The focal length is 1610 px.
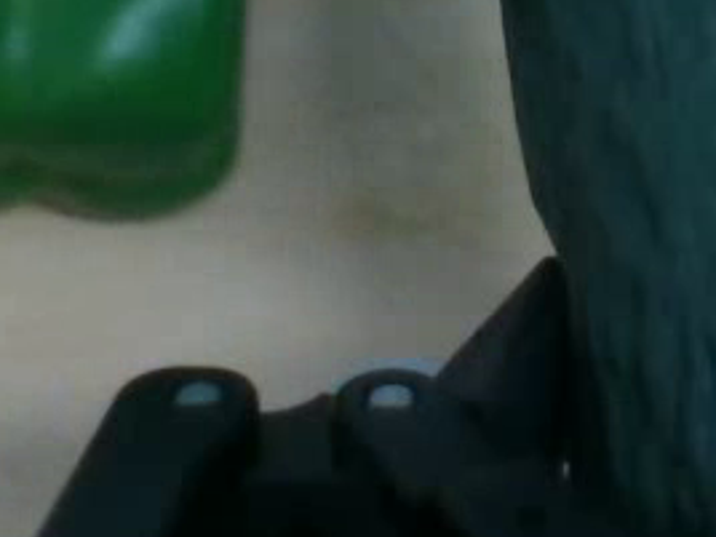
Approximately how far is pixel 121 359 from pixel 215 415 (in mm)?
89

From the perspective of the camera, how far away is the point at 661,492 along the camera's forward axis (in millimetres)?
158

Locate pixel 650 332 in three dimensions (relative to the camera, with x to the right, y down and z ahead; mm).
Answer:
(29, 6, 159)

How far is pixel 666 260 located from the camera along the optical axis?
0.518 feet

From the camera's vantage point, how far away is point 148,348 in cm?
23.0

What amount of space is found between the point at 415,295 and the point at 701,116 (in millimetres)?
84

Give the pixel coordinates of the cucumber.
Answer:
[671,38]

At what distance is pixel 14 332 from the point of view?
0.757ft

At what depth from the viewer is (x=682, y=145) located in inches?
6.19

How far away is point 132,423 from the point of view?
0.14 meters

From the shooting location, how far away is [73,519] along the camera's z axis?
12.7 cm

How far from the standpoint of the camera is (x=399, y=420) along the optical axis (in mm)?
142

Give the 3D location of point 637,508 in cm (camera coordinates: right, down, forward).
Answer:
(2.7, 2.3, 16.0)
